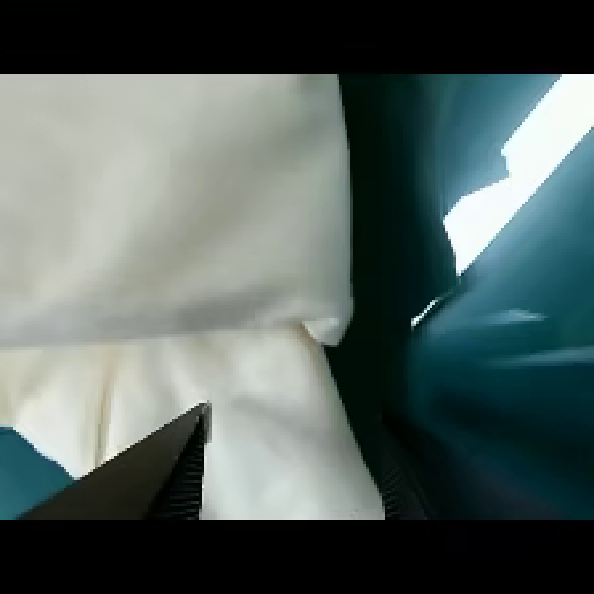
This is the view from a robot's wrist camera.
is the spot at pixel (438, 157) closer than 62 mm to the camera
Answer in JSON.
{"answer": false}
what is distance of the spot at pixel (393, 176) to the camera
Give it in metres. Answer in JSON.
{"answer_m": 0.155}
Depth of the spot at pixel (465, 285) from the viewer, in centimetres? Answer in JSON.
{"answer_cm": 15.0}
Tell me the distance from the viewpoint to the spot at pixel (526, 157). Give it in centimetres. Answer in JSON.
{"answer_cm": 13.7}
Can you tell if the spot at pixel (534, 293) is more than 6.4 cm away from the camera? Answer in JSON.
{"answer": true}
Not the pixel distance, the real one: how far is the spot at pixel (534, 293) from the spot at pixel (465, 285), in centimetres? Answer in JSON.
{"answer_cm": 1.6}
